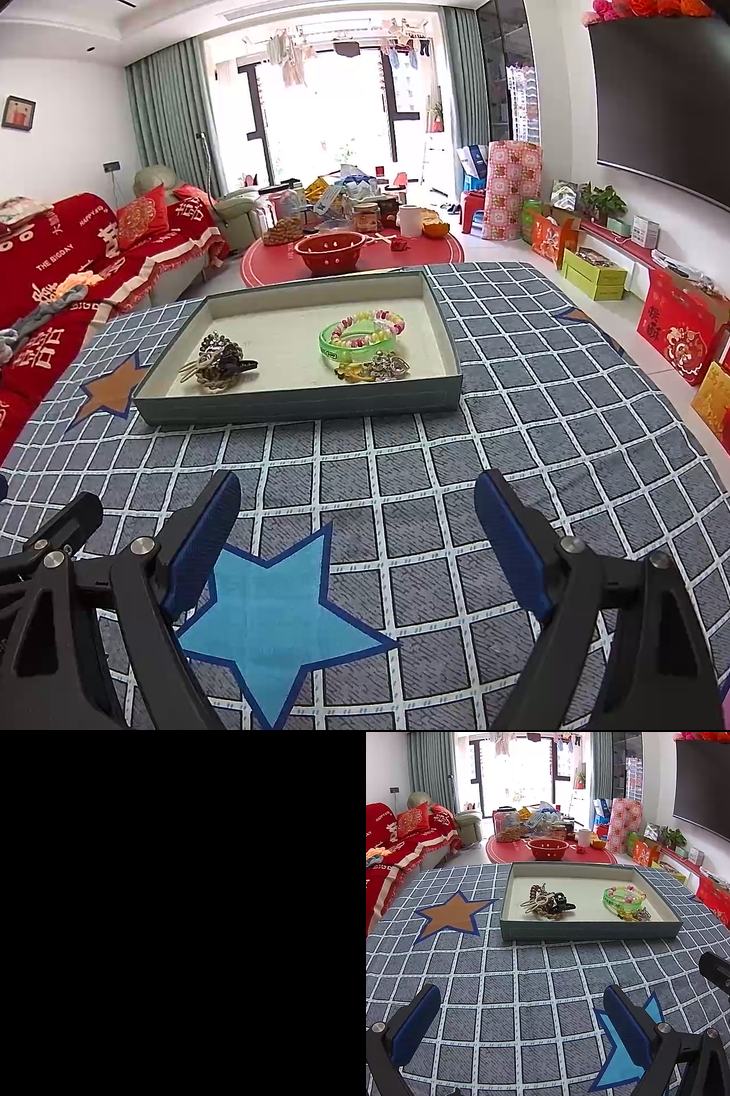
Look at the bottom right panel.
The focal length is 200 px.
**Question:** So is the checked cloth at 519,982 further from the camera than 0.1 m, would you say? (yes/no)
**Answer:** Yes

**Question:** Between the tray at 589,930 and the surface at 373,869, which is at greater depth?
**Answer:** The surface at 373,869

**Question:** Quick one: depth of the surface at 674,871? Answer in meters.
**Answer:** 1.734 m

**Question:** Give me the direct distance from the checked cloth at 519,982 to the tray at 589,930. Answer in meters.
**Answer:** 0.115 m

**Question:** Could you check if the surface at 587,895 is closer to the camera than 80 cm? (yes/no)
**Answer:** Yes

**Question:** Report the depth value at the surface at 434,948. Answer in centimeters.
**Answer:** 24.3 cm

